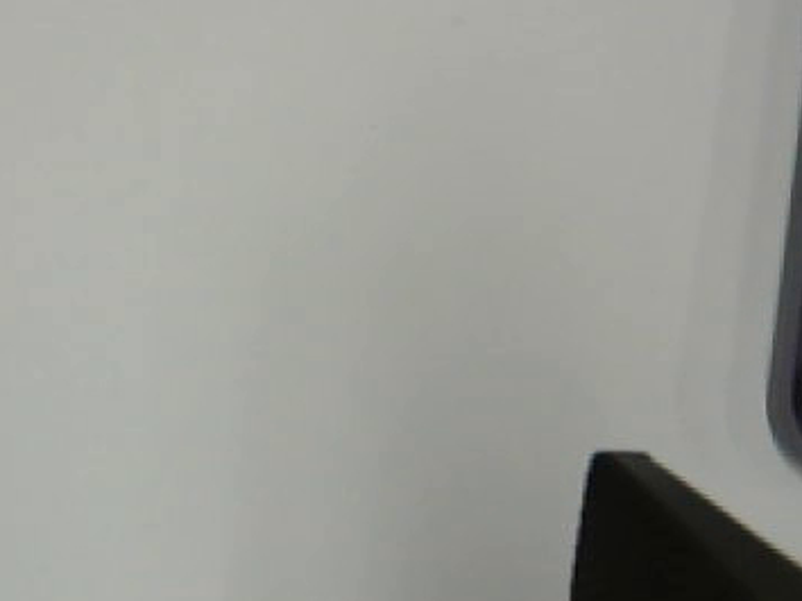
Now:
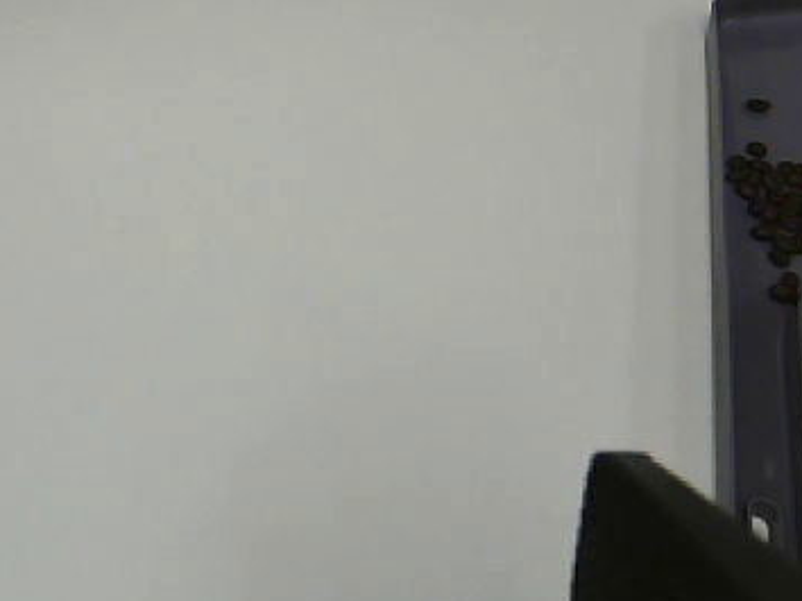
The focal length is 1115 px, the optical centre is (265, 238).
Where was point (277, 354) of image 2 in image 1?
[331, 177]
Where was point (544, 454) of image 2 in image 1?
[600, 300]
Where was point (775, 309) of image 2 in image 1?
out of view
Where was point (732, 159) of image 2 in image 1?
out of view
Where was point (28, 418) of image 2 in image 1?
[75, 231]
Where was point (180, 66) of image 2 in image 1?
out of view
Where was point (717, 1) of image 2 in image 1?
out of view
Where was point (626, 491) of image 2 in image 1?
on the gripper
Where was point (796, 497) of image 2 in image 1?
out of view
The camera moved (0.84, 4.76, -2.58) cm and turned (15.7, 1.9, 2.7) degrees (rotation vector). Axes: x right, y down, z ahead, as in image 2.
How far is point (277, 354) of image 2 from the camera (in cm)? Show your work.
Match in image 1: (331, 177)
Lens distortion: small
With the camera's turn undone = (331, 177) rotated by (-15.7, -1.9, -2.7) degrees = (299, 484)
Shift in y = 484 - 354 = 130 px
Pixels from centre = 484 - 238 = 246 px
Depth = (focal length * move down - pixels from centre * move ahead) / shift = (1115 * 4.76 - 246 * (-2.58)) / 130 = (5307.4 - (-634.68)) / 130 = 5942.08 / 130 = 45.7 cm
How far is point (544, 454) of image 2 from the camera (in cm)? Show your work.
Match in image 1: (600, 300)
Lens distortion: small
With the camera's turn undone = (600, 300) rotated by (-15.7, -1.9, -2.7) degrees = (586, 601)
Shift in y = 601 - 454 = 147 px
Pixels from centre = 601 - 238 = 363 px
Depth = (focal length * move down - pixels from centre * move ahead) / shift = (1115 * 4.76 - 363 * (-2.58)) / 147 = (5307.4 - (-936.54)) / 147 = 6243.94 / 147 = 42.5 cm
